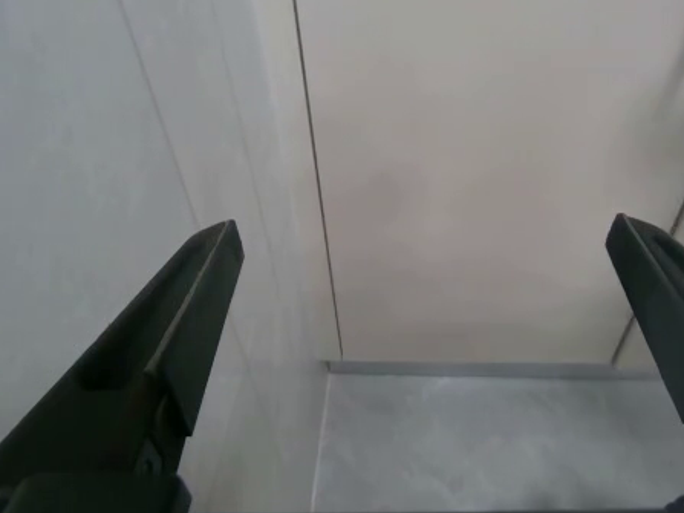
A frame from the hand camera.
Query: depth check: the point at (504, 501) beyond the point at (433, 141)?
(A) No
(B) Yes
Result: B
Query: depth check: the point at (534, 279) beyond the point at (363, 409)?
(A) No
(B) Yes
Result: A
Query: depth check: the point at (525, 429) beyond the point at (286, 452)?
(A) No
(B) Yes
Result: B
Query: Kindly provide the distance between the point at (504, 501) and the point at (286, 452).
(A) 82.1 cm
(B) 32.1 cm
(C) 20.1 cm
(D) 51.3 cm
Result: B
